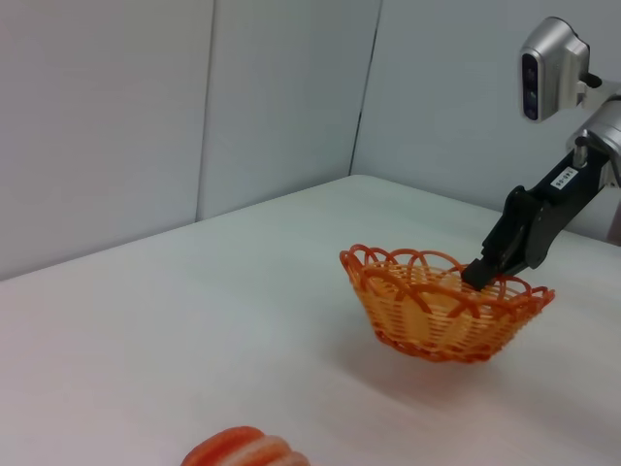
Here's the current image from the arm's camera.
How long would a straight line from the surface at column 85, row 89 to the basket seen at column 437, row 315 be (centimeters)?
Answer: The real-world distance between the surface at column 85, row 89 and the basket seen at column 437, row 315 is approximately 30.7 cm.
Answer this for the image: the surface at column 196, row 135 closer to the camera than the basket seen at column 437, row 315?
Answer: no
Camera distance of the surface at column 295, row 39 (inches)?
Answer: The surface at column 295, row 39 has a depth from the camera of 26.7 in.
